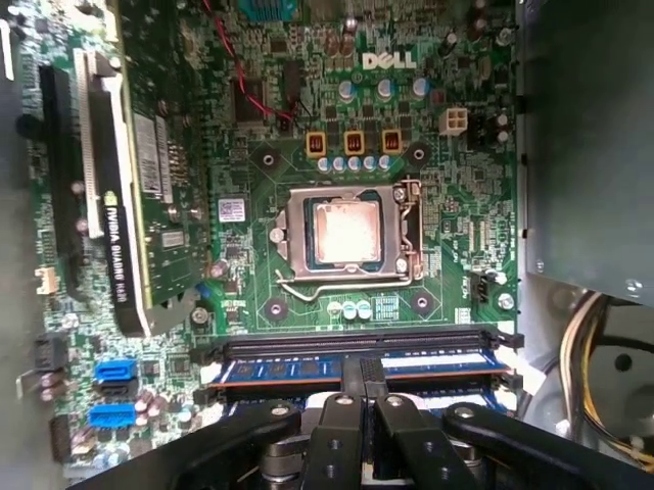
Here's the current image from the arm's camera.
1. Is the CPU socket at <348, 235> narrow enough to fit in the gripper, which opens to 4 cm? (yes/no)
no
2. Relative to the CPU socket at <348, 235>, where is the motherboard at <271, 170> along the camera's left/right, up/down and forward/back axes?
left 4 cm, up 3 cm, forward 0 cm
